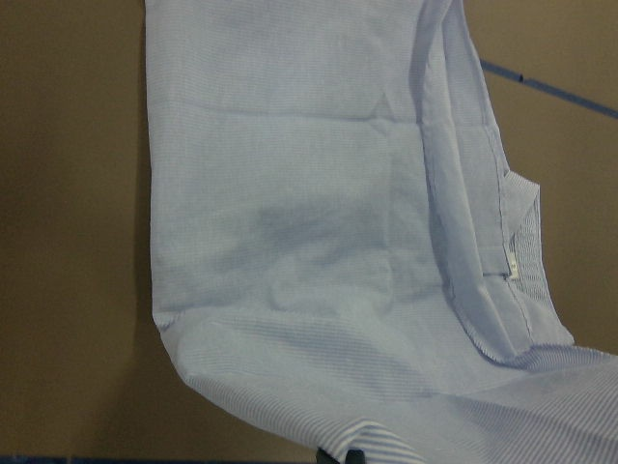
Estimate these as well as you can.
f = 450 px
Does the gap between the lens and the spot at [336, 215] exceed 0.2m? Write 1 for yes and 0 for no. 1
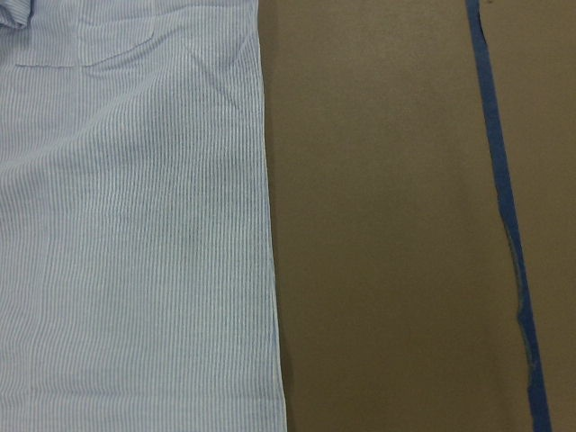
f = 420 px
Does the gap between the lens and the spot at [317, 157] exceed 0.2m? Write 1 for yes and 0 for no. 1
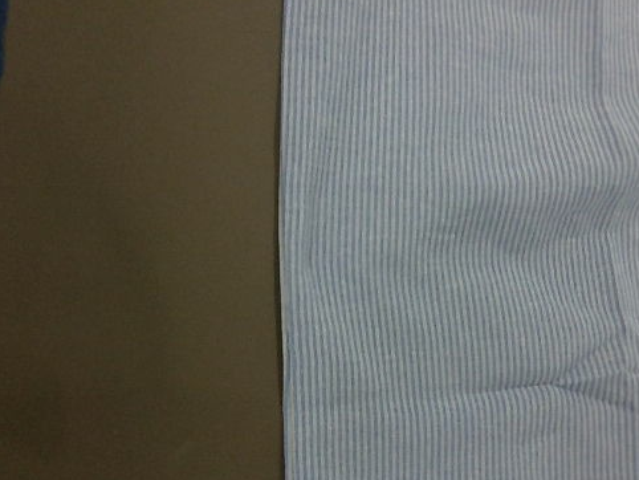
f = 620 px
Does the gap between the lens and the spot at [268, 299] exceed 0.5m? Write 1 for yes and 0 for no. 0
